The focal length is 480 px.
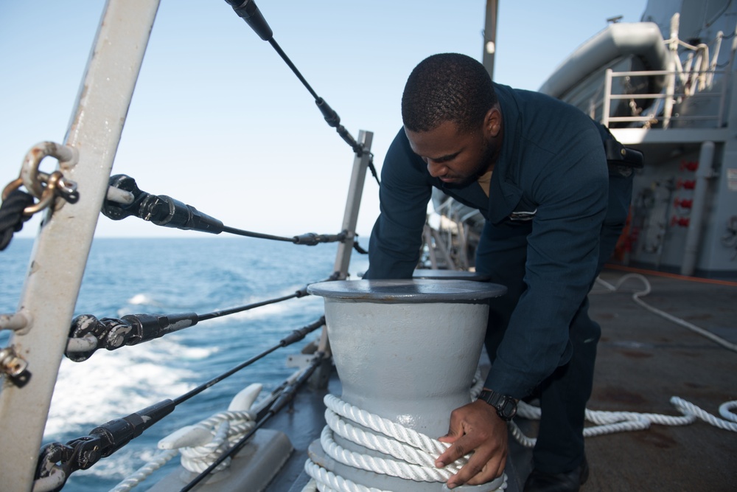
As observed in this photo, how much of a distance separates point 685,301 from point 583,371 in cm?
449

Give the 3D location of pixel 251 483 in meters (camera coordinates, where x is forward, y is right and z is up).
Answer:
(1.36, -0.33, -0.67)

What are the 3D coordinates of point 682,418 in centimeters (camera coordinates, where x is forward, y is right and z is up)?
(187, 123, -67)

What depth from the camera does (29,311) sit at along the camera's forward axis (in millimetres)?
612

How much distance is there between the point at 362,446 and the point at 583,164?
860 mm

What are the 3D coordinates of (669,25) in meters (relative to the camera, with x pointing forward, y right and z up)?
(10.49, 6.61, 4.84)

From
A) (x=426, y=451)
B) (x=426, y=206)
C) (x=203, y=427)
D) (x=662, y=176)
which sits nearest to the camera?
(x=426, y=451)

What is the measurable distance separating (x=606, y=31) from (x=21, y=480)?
32.9 feet

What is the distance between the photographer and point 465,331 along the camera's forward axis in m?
1.08

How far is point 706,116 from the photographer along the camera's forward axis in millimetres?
7223

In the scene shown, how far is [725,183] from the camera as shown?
7434mm

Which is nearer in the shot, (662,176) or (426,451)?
(426,451)

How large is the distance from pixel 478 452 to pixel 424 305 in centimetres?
35

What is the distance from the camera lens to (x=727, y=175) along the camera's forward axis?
24.4 feet

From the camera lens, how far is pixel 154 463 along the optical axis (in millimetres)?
1262

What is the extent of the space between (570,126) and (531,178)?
0.17 m

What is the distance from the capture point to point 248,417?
1.52 m

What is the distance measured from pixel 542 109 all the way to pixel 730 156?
26.6 feet

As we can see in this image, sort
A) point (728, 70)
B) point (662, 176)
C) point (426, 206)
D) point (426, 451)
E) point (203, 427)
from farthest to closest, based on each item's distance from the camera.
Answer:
point (662, 176), point (728, 70), point (426, 206), point (203, 427), point (426, 451)

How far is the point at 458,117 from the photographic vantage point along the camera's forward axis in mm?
1166

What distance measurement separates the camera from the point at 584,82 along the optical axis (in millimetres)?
9203

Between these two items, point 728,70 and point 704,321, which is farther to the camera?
point 728,70

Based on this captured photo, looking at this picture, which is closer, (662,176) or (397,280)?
(397,280)
